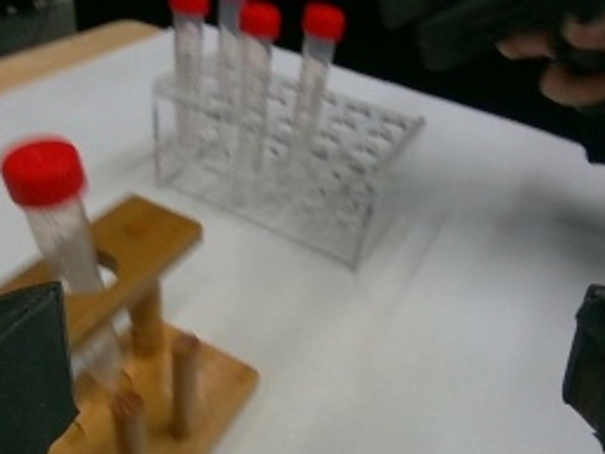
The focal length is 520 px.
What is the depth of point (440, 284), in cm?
31.9
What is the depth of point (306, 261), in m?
0.321
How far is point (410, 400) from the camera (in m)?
0.253
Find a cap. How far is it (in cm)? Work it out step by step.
Pixel: (41, 164)
Endpoints: (7, 184), (79, 160)
Span in the image = sqrt((79 - 7)^2 + (184 - 160)^2) = 76 px
Actual span ≈ 1.9 cm
Depth = focal length * actual span / span in the image = 520 * 1.9 / 76 = 13.0 cm
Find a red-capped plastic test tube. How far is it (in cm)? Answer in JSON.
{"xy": [254, 72], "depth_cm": 28.3}
